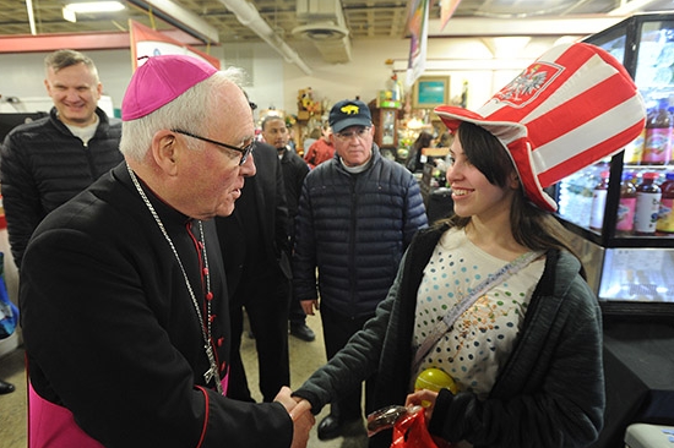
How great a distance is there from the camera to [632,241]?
1852 mm

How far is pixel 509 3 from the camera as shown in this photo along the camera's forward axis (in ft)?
23.9

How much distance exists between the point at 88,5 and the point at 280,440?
318 inches

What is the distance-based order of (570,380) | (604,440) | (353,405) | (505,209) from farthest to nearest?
(353,405) > (604,440) > (505,209) > (570,380)

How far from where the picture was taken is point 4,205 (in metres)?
2.23

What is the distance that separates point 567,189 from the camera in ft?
8.05

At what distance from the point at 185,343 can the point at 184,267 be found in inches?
7.5

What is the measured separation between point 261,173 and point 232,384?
1235 millimetres

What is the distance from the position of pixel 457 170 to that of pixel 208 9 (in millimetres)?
7682

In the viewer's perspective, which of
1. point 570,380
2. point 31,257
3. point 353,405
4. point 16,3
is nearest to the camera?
point 31,257

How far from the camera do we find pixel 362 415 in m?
2.63

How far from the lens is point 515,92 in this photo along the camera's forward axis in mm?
1144

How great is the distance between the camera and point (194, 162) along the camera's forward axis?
35.6 inches

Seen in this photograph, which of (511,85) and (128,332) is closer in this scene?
(128,332)

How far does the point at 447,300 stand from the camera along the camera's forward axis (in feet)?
3.95

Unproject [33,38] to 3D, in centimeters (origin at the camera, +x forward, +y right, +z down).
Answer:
(633, -485, -297)

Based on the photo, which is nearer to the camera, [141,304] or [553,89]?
[141,304]

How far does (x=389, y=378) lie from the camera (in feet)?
4.27

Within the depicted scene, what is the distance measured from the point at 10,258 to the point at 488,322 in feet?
12.7

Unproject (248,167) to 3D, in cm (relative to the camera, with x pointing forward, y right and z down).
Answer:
(115, -26, -16)

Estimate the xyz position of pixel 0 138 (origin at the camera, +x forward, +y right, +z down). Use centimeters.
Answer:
(461, -392, -99)

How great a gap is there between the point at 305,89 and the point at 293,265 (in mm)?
8112

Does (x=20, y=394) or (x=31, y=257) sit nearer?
(x=31, y=257)
